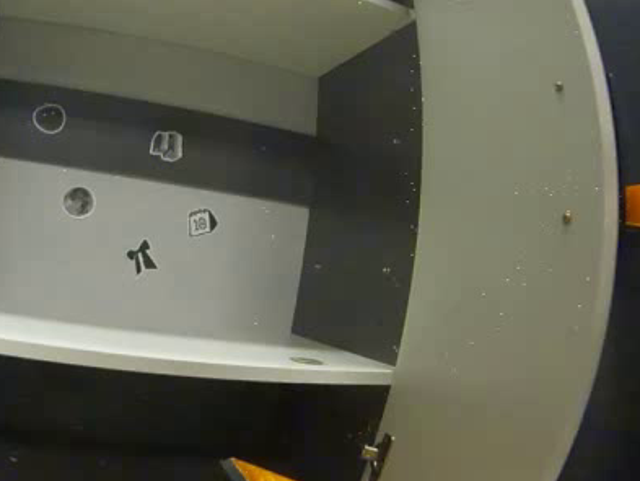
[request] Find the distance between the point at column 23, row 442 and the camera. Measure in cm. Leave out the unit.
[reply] 50.5
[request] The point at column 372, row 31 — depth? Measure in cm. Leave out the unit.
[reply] 59.1
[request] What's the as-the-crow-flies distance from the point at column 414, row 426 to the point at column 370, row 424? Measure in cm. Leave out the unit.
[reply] 6.9
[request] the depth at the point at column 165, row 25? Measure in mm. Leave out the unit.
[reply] 585
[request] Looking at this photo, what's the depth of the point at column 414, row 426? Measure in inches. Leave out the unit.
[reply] 18.1
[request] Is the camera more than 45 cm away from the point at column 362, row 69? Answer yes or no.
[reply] yes
